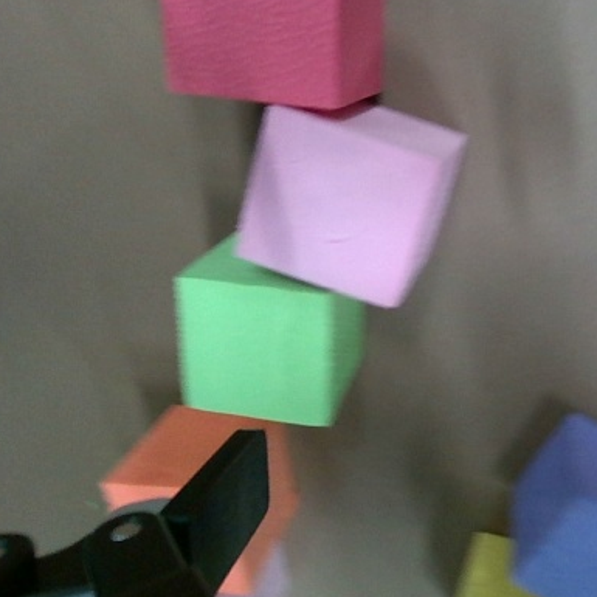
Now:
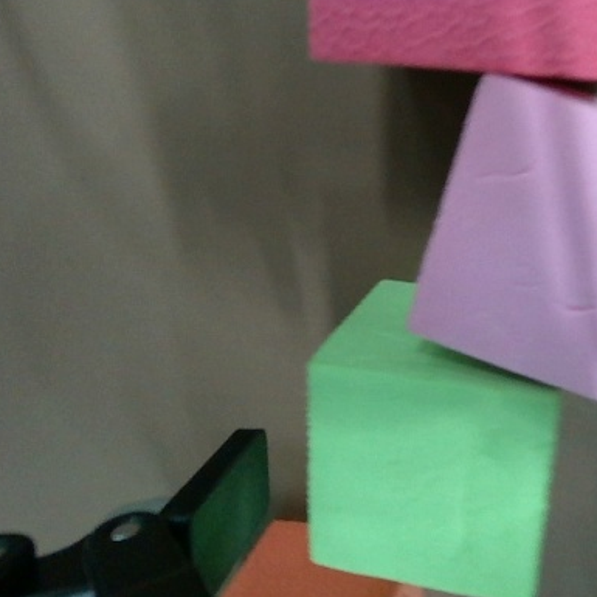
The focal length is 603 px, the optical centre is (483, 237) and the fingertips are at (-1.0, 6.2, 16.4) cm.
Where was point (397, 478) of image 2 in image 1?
[239, 348]
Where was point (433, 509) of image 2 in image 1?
[262, 367]
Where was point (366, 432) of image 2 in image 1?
[216, 320]
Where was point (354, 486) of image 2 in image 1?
[212, 354]
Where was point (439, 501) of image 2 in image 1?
[266, 362]
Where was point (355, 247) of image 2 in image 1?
[226, 199]
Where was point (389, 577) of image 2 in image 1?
[240, 413]
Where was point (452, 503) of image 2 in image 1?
[273, 363]
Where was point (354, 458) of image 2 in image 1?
[210, 336]
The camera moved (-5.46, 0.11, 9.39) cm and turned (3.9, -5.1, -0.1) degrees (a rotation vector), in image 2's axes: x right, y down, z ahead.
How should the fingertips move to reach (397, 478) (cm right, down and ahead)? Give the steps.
Same point in image 1: (239, 348)
Lens distortion: small
Corrected for the turn = (239, 348) rotated by (-3.9, 5.1, 0.1) degrees = (296, 386)
Parallax in x = 296 − 397 = -101 px
Pixels from centre = 296 − 483 = -187 px
Depth = (focal length × move right − pixels from centre × move ahead) ÷ parallax = (603 × (-5.46) − (-187) × 9.39) ÷ (-101) = (-3292.38 − (-1755.93)) ÷ (-101) = -1536.45 ÷ (-101) = 15.2 cm
Right of the camera = (x − centre x) × depth ÷ focal length = (397 − 483) × 15.2 ÷ 603 = -2.2 cm
Down from the camera = (y − centre y) × depth ÷ focal length = (478 − 237) × 15.2 ÷ 603 = 6.1 cm
Offset = (right, down, depth) − fingertips = (-2.2, 6.1, 15.2) − (-1.0, 6.2, 16.4) = (-1.2, -0.1, -1.2) cm
If I closed now, would that point be between the fingertips? yes
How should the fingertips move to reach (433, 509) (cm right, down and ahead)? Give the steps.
Same point in image 1: (262, 367)
Lens distortion: small
Corrected for the turn = (262, 367) rotated by (-3.9, 5.1, 0.1) degrees = (318, 406)
Parallax in x = 318 − 433 = -115 px
Pixels from centre = 318 − 483 = -165 px
Depth = (focal length × move right − pixels from centre × move ahead) ÷ parallax = (603 × (-5.46) − (-165) × 9.39) ÷ (-115) = (-3292.38 − (-1549.35)) ÷ (-115) = -1743.03 ÷ (-115) = 15.2 cm
Right of the camera = (x − centre x) × depth ÷ focal length = (433 − 483) × 15.2 ÷ 603 = -1.3 cm
Down from the camera = (y − centre y) × depth ÷ focal length = (509 − 237) × 15.2 ÷ 603 = 6.9 cm
Offset = (right, down, depth) − fingertips = (-1.3, 6.9, 15.2) − (-1.0, 6.2, 16.4) = (-0.3, 0.7, -1.2) cm
If I closed now, would that point be between the fingertips? yes
